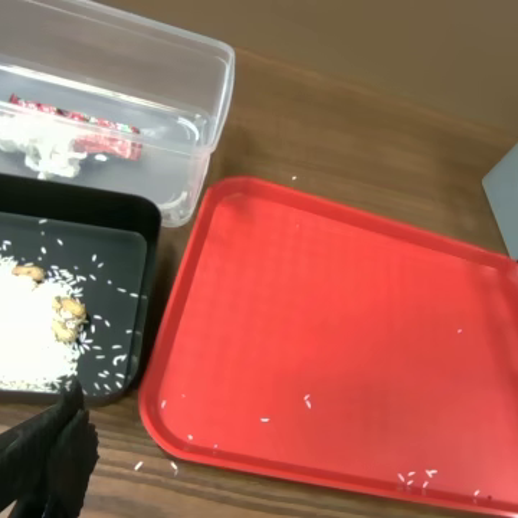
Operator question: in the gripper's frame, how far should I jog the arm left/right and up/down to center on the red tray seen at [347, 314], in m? 0.030 metres to the right and 0.180 metres down
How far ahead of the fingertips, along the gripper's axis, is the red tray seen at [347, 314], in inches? 12.8 inches
